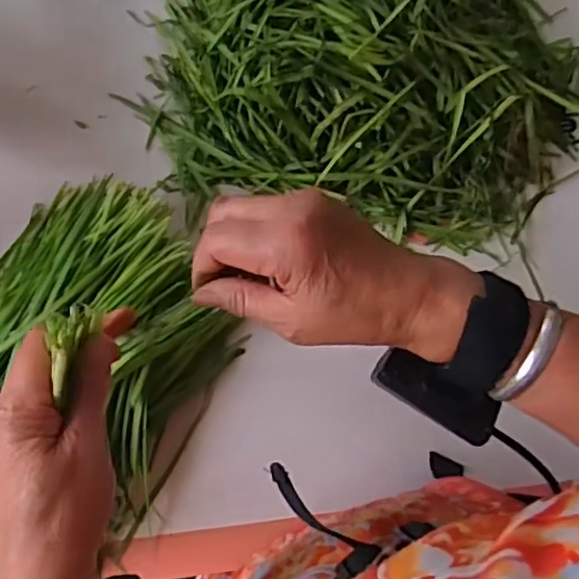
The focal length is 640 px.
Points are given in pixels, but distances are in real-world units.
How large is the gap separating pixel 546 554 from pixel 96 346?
0.21 m

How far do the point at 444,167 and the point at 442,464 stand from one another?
27.0 centimetres

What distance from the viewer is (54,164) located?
1.992 feet

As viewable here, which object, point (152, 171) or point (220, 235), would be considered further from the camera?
point (152, 171)

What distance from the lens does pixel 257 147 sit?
0.60 metres

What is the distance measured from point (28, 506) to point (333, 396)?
338 mm

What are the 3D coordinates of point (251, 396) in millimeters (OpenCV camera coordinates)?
(-35, 95, 570)

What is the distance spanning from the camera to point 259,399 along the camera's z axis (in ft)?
1.88

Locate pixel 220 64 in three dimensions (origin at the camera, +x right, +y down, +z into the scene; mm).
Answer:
(-66, -215, 593)

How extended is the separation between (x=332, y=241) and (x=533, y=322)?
10.8 cm

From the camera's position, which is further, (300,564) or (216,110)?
(216,110)

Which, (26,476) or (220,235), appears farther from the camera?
(220,235)

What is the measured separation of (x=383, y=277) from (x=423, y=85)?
1.066ft

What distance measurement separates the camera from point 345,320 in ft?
1.03

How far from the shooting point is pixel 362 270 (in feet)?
1.03

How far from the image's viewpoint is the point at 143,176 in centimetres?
60.7

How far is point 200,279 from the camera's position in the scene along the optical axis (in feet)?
1.11

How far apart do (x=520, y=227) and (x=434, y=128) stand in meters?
0.13

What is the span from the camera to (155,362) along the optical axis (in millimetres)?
524

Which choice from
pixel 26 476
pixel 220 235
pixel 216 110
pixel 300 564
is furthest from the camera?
pixel 216 110

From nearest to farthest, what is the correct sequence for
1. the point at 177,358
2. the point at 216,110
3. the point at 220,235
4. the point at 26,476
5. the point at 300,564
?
the point at 26,476, the point at 220,235, the point at 300,564, the point at 177,358, the point at 216,110

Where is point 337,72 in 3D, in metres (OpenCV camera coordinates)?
(0.042, -0.191, 0.556)

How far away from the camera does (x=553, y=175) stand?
0.65m
